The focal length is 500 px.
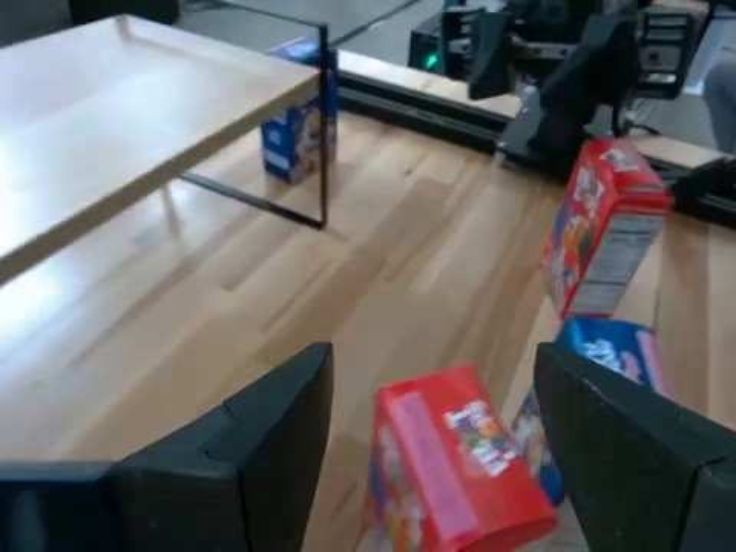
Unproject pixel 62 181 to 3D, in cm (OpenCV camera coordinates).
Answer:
(-14.7, -4.5, 24.7)

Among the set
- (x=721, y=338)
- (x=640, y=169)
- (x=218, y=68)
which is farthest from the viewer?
(x=721, y=338)

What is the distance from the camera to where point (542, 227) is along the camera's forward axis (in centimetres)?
48.7

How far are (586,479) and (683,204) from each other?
1.772 feet

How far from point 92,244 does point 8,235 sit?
0.237 m

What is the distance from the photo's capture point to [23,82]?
0.322 metres

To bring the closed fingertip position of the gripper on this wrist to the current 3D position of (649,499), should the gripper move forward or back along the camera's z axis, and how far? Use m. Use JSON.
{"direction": "back", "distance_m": 0.044}

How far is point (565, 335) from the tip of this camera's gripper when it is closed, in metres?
0.142

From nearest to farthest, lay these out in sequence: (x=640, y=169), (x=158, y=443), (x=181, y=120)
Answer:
(x=158, y=443) → (x=181, y=120) → (x=640, y=169)

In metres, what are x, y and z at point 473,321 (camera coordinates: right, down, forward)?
(0.084, 0.036, 0.392)

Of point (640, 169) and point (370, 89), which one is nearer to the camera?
point (640, 169)

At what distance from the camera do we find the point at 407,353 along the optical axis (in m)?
0.366

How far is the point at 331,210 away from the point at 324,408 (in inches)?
15.94

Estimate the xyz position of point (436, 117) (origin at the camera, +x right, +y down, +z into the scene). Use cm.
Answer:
(8.5, -19.6, 61.0)

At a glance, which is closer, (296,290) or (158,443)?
(158,443)

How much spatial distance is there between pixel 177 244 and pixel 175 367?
0.444ft

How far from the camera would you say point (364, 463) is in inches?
11.88

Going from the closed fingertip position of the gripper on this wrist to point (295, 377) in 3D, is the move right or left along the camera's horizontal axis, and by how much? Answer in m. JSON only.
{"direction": "left", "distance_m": 0.029}

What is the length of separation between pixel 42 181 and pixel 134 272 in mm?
178

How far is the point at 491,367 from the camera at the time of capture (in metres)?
0.359

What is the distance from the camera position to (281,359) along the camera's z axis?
0.357 m

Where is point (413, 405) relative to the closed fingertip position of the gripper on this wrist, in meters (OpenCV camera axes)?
(0.001, 0.030, 0.082)

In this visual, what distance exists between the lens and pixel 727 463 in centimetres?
5.6

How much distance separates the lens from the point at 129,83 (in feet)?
1.084

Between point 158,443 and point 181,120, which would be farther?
point 181,120

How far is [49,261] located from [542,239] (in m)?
0.433

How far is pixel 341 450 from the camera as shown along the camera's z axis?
30.8 cm
